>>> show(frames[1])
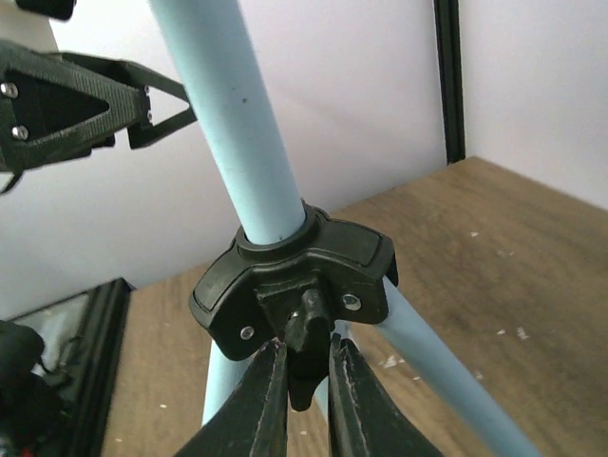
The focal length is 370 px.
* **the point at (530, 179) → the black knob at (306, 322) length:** 26 inches
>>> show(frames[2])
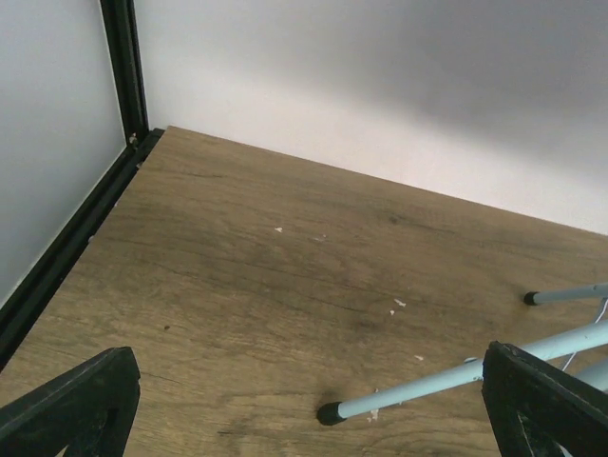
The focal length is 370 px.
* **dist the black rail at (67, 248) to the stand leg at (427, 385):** 17 inches
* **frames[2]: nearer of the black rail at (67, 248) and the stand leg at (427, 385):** the stand leg
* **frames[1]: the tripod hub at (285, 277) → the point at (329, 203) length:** 27 inches
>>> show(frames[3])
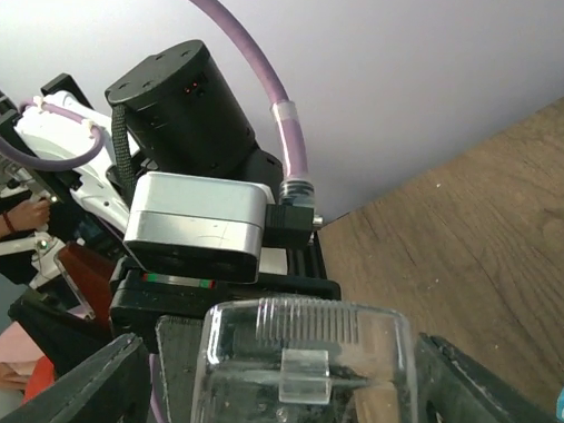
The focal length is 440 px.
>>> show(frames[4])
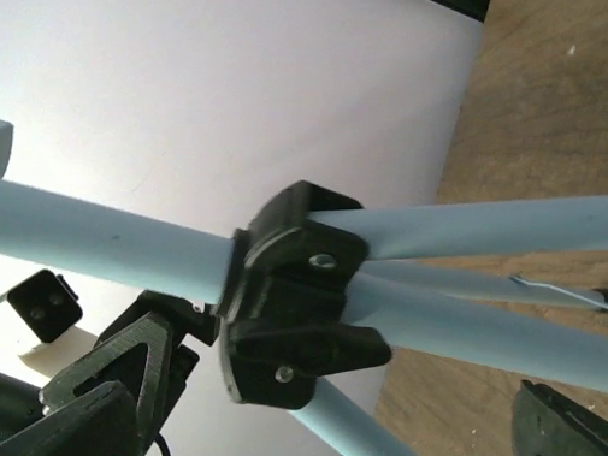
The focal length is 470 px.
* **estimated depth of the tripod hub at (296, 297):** 5 inches
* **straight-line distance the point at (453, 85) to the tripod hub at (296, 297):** 29 inches
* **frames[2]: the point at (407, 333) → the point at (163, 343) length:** 11 inches
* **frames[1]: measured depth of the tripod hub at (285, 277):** 4 inches
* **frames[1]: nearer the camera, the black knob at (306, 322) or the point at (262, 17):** the black knob at (306, 322)
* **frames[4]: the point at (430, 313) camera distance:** 5 inches
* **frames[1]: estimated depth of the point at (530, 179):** 24 inches
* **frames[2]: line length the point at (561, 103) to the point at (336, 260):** 15 inches
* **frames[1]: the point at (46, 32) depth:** 9 inches
